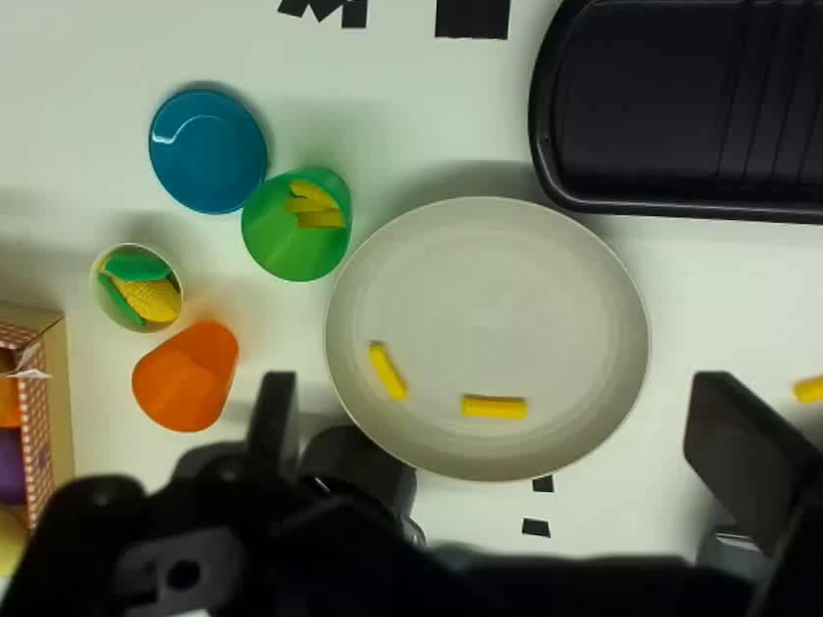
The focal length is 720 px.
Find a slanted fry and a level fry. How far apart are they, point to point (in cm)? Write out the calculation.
Slanted fry: at (388, 372), depth ≈ 60.9 cm
Level fry: at (494, 407), depth ≈ 60.4 cm
Difference across the image ≈ 9.3 cm
Depth difference = 60.9 − 60.4 = 0.5 cm
Total distance = √(difference across the image² + depth difference²) = √(9.3² + 0.5²) = 9.3 cm
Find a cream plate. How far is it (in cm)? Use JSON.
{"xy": [504, 293], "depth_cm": 57.0}
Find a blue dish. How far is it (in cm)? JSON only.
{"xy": [208, 150], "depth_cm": 56.7}
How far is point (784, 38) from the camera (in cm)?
46.1
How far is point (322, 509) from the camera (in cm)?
9.8
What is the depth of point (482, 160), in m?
0.536
